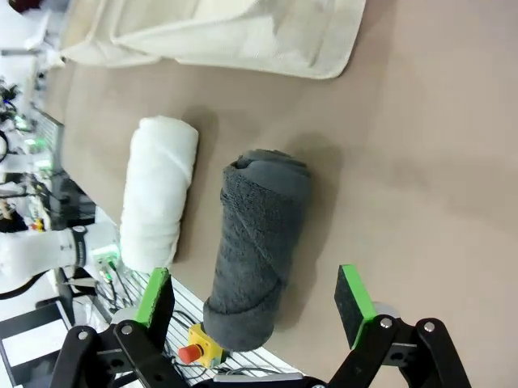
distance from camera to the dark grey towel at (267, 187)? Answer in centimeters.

23.3

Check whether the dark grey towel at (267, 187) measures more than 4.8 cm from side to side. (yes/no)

Yes

